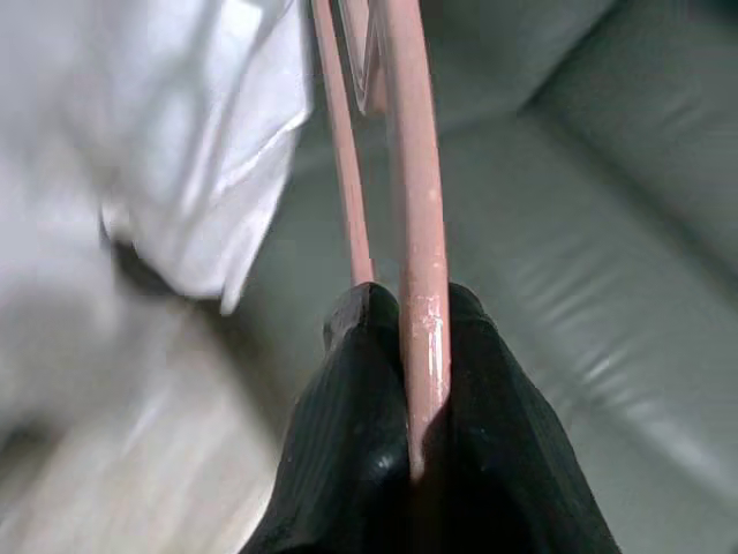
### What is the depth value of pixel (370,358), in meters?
0.06

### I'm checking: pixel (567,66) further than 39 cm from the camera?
Yes

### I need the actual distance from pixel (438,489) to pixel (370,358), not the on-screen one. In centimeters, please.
2

